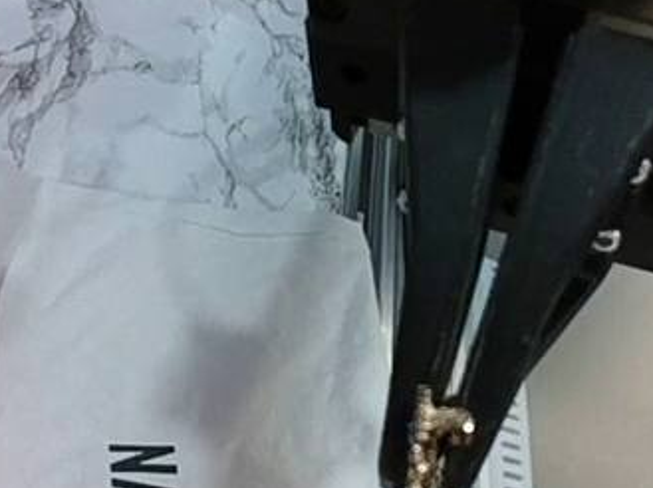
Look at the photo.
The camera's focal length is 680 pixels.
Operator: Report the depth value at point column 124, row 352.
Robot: About 0.307 m from the camera.
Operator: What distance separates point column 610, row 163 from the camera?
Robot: I'd say 0.094 m.
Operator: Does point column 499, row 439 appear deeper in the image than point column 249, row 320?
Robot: yes
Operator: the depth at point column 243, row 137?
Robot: It's roughly 0.420 m from the lens.
